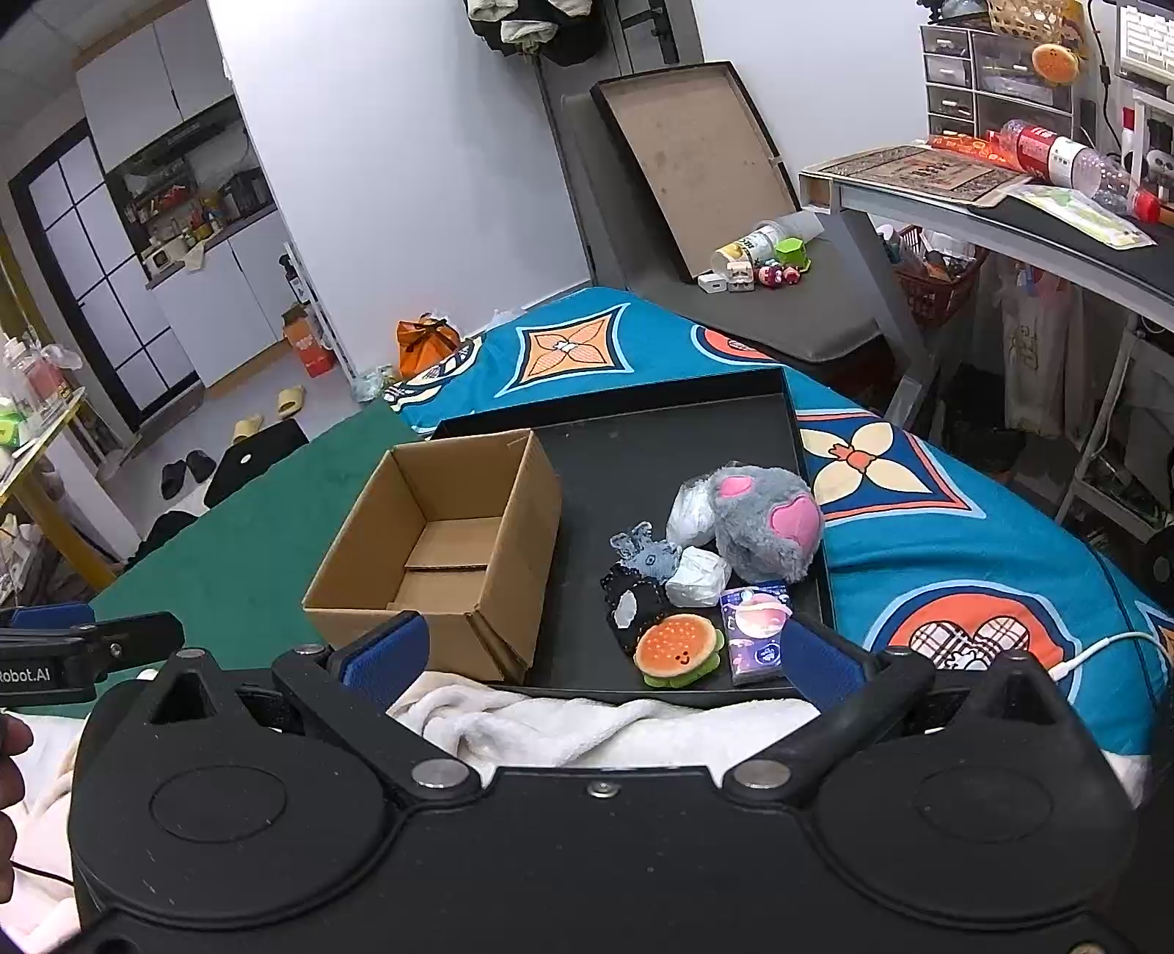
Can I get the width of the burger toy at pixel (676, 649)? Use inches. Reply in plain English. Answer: A gripper closing on the burger toy at pixel (676, 649) needs an opening of about 2.3 inches.
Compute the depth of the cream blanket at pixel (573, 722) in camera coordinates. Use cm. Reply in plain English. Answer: Measured from the camera, the cream blanket at pixel (573, 722) is 31.1 centimeters away.
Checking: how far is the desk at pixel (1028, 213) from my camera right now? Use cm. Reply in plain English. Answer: The desk at pixel (1028, 213) has a depth from the camera of 30.6 centimeters.
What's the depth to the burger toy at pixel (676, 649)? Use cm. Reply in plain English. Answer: Looking through the camera, the burger toy at pixel (676, 649) is about 35.4 centimeters away.
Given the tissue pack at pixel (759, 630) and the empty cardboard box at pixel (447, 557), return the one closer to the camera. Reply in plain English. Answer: Comparing the tissue pack at pixel (759, 630) with the empty cardboard box at pixel (447, 557), the nearer to the camera is the tissue pack.
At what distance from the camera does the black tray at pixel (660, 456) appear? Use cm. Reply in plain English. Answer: The depth of the black tray at pixel (660, 456) is 53.9 centimeters.
